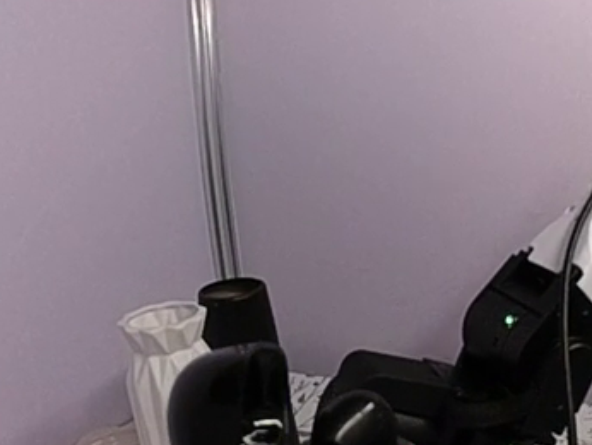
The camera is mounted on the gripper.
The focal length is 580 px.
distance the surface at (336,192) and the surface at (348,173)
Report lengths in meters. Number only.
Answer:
0.034
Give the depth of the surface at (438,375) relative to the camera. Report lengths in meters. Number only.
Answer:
0.301
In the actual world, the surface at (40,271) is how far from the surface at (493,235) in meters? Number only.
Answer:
0.567
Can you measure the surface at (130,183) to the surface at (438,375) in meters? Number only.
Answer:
0.582
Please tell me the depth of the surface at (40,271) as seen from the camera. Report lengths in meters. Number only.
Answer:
0.650
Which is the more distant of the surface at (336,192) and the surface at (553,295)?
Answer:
surface at (336,192)
